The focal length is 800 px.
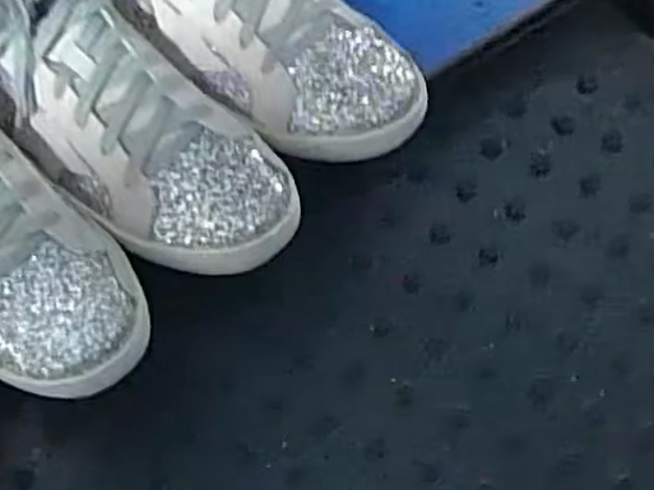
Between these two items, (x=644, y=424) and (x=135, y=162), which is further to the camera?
(x=644, y=424)

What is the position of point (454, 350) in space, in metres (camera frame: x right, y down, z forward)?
(0.066, 0.057, 0.433)

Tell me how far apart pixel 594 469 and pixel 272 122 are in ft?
0.773

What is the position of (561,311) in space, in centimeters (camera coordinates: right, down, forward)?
(12.2, 3.7, 44.7)

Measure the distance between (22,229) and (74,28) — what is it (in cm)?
10.1

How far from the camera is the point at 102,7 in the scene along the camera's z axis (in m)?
0.382

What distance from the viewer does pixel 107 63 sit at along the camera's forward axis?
38.0 centimetres

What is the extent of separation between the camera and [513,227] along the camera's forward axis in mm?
466

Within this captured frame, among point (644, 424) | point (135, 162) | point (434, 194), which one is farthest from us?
point (434, 194)

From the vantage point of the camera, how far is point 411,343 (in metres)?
0.433

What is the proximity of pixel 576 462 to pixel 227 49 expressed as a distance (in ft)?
0.893

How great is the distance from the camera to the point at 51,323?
0.333m

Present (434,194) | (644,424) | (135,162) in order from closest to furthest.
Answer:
(135,162), (644,424), (434,194)

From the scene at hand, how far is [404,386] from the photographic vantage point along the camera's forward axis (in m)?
0.421

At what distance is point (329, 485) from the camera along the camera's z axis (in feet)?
1.292

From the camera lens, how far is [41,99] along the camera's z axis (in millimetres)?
377

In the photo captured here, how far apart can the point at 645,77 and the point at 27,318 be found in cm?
38.8

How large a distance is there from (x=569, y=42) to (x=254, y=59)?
211 millimetres

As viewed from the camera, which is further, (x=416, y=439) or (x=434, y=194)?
(x=434, y=194)

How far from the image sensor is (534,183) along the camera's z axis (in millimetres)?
481

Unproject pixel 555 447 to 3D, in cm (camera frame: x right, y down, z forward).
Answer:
(11.3, 10.3, 41.6)

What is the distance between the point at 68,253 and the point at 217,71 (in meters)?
0.130

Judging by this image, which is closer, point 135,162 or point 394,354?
point 135,162
